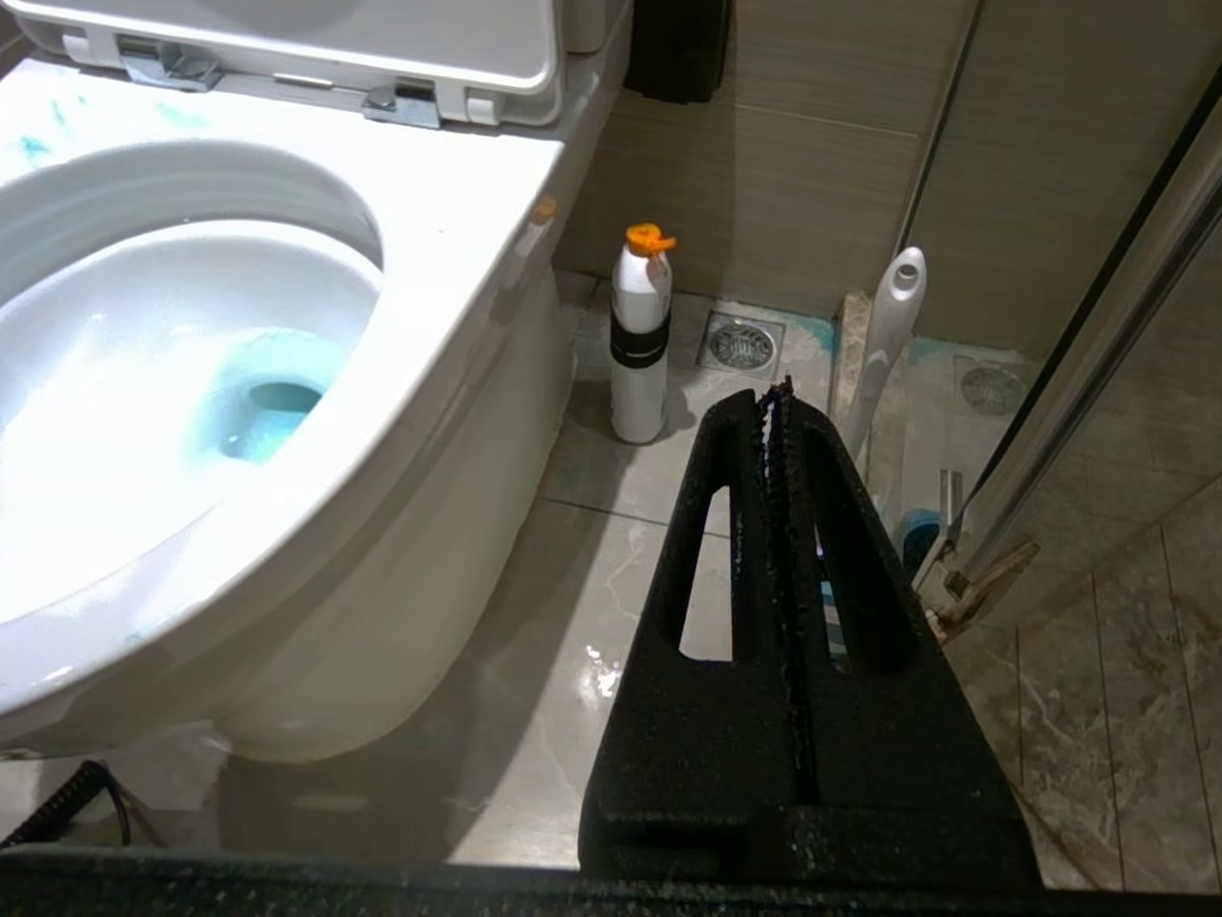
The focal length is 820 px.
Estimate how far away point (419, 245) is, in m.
0.518
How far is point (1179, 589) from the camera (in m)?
0.864
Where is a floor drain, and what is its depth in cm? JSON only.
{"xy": [744, 341], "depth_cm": 105.7}
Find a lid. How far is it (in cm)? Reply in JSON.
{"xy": [477, 46], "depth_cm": 54.0}
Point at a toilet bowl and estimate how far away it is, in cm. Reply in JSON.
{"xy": [217, 345], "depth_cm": 64.6}
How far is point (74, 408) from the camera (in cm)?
57.9
